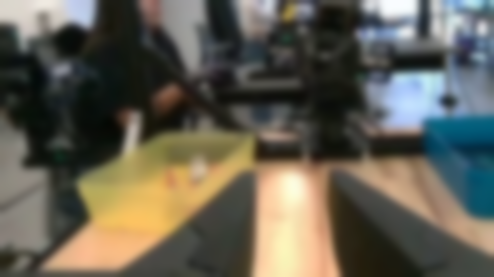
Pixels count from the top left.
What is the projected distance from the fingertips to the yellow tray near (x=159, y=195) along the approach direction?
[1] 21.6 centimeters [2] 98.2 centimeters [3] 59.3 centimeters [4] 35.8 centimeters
4

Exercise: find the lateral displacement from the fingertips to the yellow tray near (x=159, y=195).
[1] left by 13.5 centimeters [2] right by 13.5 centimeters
1

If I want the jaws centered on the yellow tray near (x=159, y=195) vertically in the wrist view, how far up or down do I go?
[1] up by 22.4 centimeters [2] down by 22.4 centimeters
2

